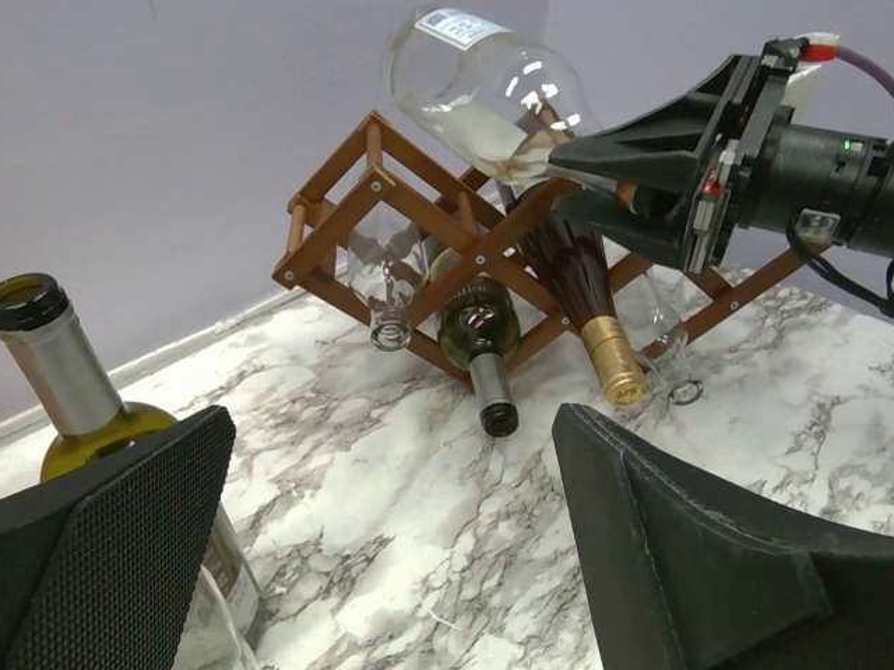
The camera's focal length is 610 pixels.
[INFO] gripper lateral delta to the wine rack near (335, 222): 5.6 cm to the left
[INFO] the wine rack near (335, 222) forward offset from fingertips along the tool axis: 28.5 cm
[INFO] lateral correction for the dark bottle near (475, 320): right
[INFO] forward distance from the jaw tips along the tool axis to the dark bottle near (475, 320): 26.7 cm
